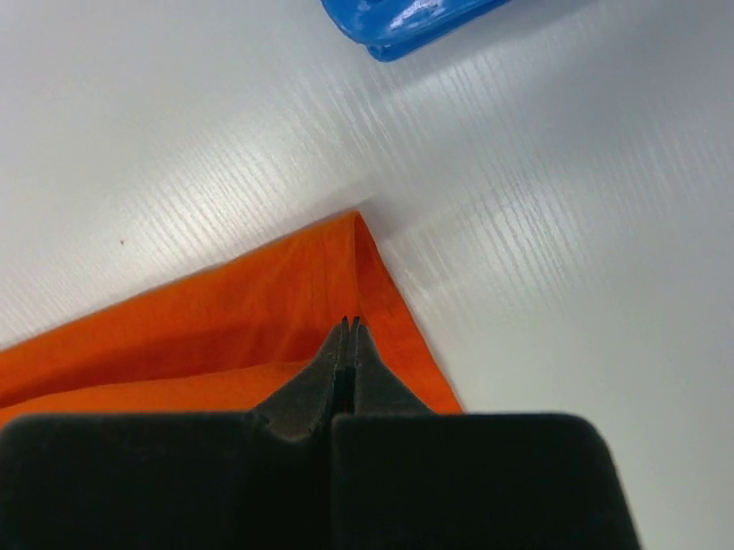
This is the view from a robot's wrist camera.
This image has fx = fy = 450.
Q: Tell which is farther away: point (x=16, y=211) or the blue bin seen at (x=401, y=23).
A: point (x=16, y=211)
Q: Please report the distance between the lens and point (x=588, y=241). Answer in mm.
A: 201
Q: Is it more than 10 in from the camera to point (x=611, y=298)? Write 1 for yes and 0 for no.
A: 0
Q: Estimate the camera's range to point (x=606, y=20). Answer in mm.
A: 172
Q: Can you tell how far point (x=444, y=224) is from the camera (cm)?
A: 20.3
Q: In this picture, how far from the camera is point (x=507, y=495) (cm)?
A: 3.0
